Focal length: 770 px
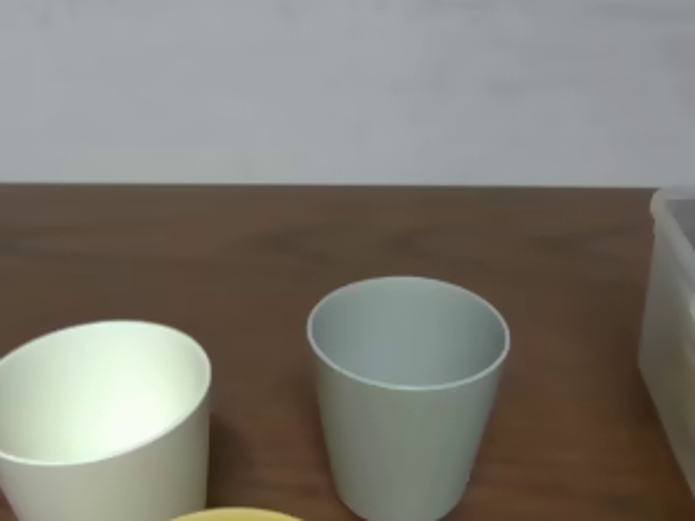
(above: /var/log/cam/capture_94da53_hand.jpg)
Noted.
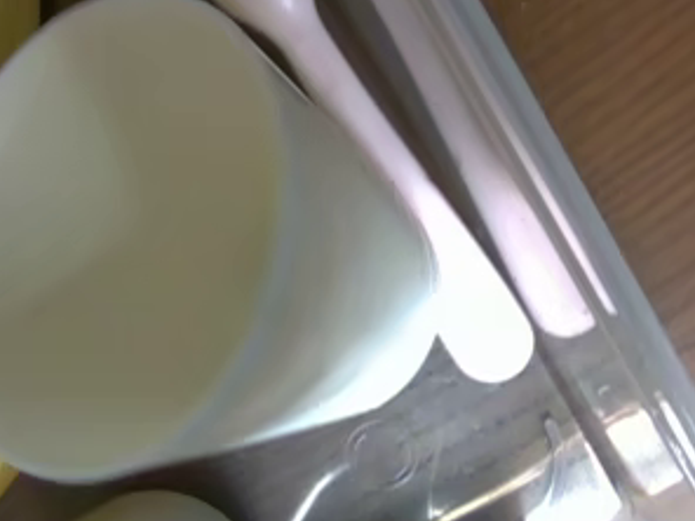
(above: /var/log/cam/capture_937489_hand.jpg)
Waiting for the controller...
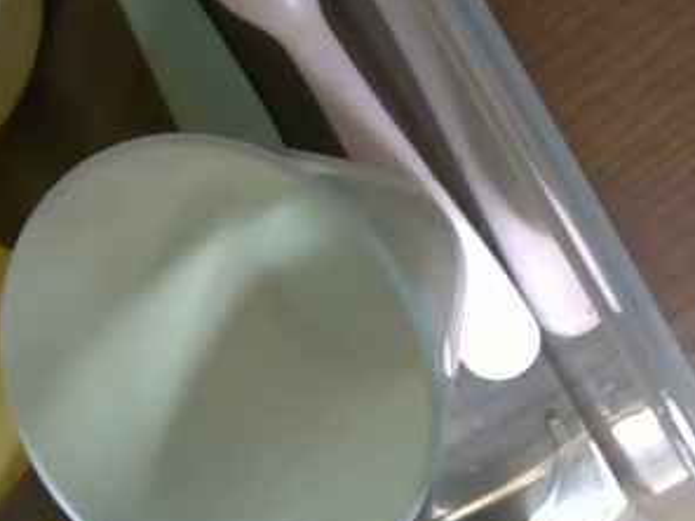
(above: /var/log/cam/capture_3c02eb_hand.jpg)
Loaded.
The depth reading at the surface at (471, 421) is twenty-one centimetres.
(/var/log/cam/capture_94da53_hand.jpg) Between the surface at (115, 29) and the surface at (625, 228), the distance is thirty-nine centimetres.
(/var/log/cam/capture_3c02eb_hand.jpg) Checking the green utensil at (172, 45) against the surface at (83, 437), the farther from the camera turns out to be the green utensil at (172, 45).
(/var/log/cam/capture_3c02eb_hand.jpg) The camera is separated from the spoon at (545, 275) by twenty centimetres.
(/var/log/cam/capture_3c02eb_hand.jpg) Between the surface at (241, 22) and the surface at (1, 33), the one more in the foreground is the surface at (1, 33).
